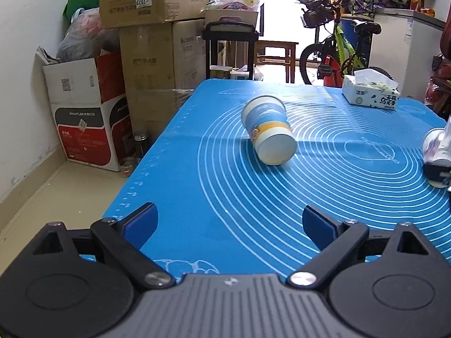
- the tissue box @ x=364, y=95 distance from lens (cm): 48.8
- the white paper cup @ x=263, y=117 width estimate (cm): 5.0
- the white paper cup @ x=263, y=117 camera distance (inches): 11.9
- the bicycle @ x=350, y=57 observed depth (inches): 40.5
